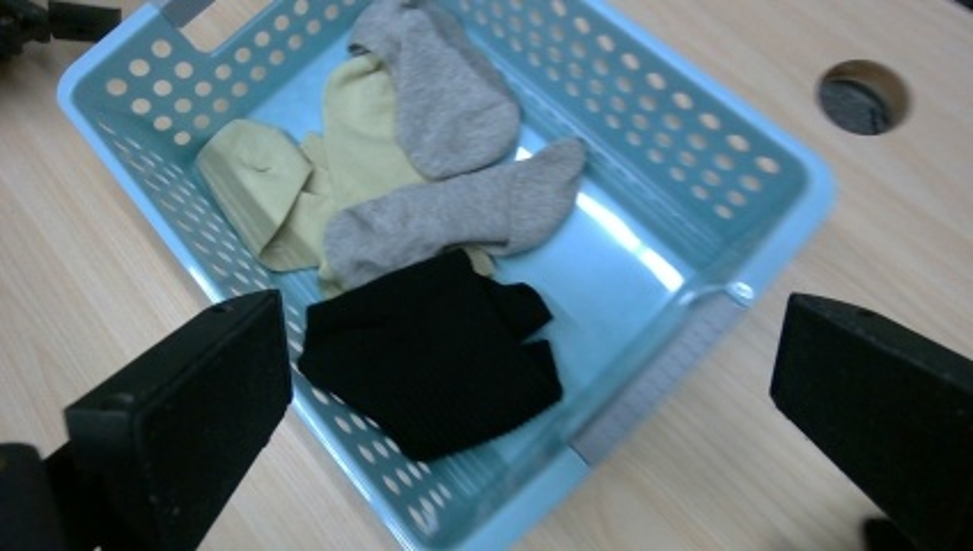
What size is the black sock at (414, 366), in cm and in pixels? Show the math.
Physical span ≈ 10.6 cm
Opposite edges: (338, 398), (549, 312)
Span in pixels = √((549 - 338)² + (398 - 312)²) = 228 px
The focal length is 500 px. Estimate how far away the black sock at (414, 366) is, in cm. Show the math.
Distance = focal length × physical span / span in pixels = 500 × 10.6 / 228 = 23.2 cm
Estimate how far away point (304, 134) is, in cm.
31.4
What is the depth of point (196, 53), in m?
0.271
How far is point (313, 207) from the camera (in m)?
0.291
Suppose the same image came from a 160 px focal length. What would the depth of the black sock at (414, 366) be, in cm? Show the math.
Distance = focal length × physical span / span in pixels = 160 × 10.6 / 228 = 7.4 cm
